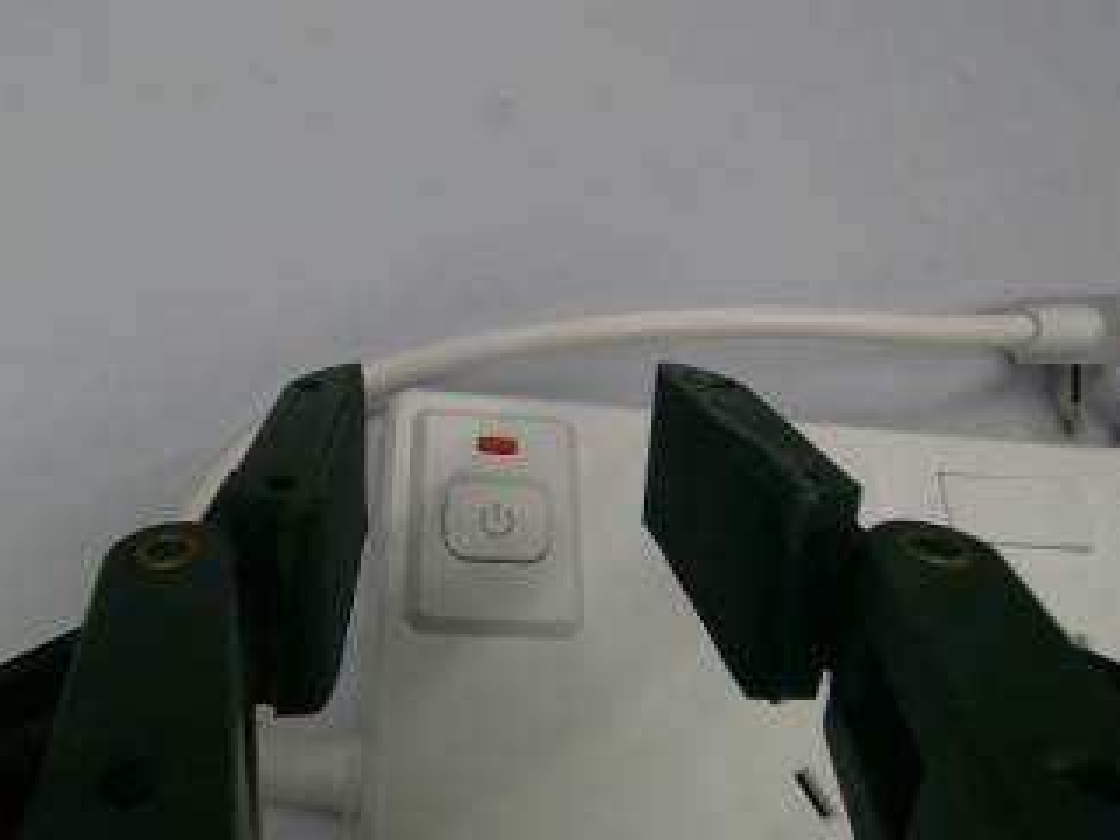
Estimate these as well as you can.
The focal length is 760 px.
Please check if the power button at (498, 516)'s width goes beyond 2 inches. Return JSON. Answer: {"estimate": false}
